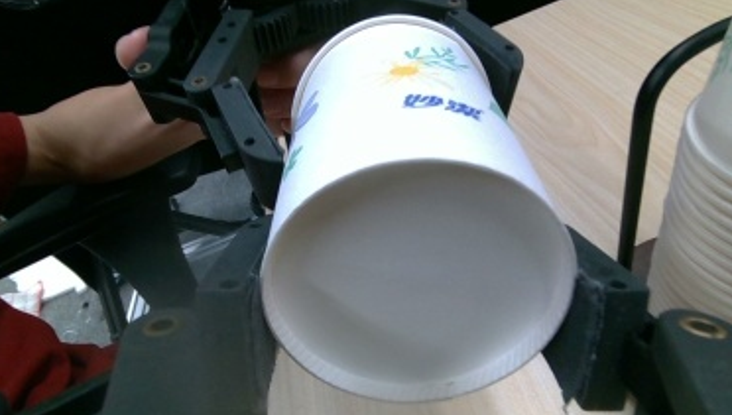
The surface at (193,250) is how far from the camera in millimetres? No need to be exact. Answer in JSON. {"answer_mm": 1503}
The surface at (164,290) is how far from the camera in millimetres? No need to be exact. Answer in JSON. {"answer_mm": 492}
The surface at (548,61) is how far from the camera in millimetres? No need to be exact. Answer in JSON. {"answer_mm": 396}
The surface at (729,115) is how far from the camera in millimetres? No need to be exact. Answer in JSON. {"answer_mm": 118}
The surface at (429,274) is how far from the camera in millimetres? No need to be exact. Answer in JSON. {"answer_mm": 65}
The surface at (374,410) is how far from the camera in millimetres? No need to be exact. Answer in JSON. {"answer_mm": 215}
